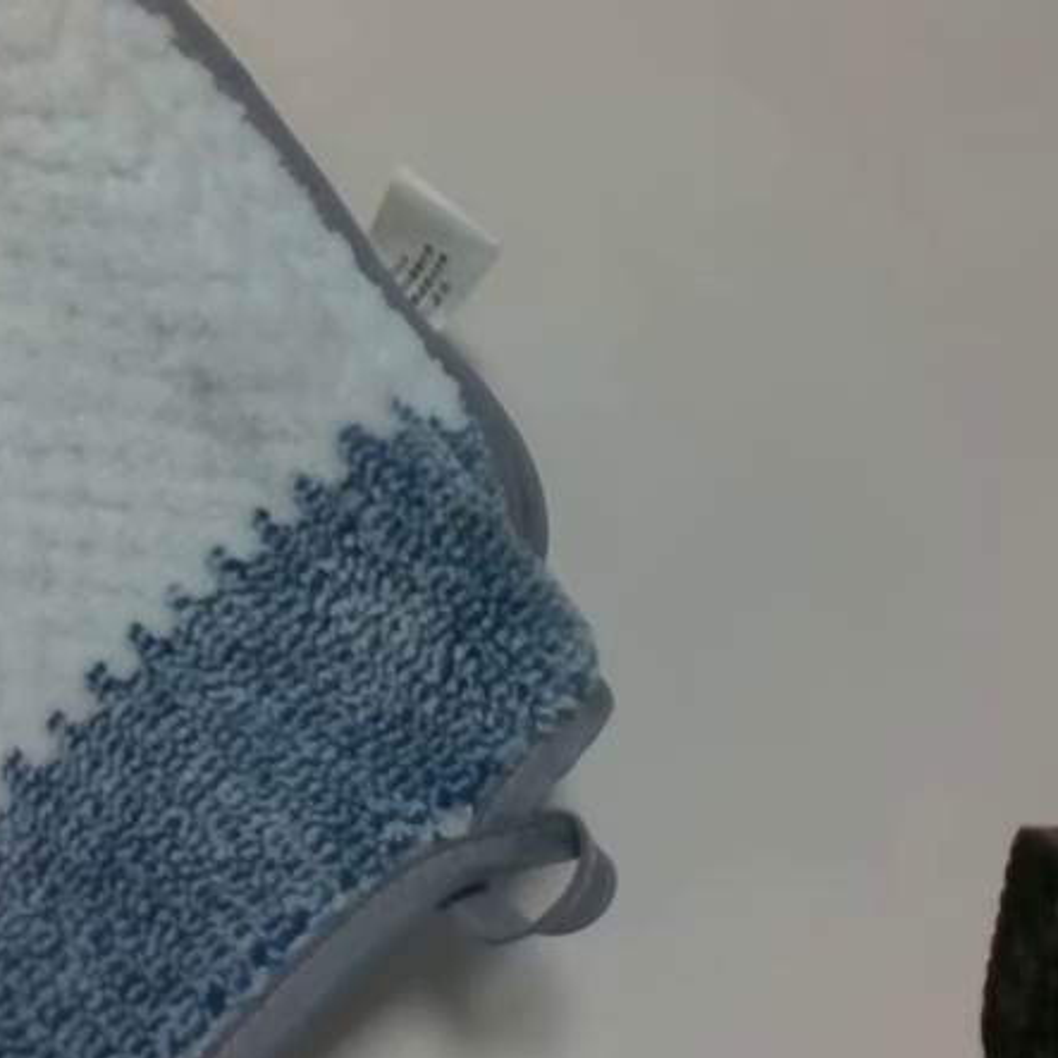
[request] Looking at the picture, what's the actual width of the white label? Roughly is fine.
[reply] About 19 mm
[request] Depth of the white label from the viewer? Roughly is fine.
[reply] About 232 mm
